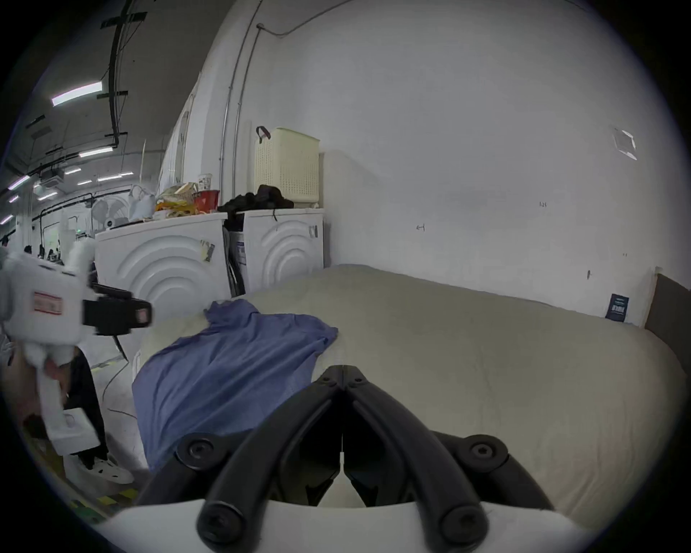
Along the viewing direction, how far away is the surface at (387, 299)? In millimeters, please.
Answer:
About 750 millimetres
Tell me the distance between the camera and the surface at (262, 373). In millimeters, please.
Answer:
About 358 millimetres
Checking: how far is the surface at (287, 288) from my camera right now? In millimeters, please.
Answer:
About 831 millimetres
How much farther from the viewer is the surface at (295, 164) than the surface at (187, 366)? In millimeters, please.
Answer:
About 734 millimetres
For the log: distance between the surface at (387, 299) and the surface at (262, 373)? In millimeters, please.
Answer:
About 520 millimetres
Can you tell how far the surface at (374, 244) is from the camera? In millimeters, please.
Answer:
About 1224 millimetres
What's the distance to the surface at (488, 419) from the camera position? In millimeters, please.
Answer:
About 229 millimetres
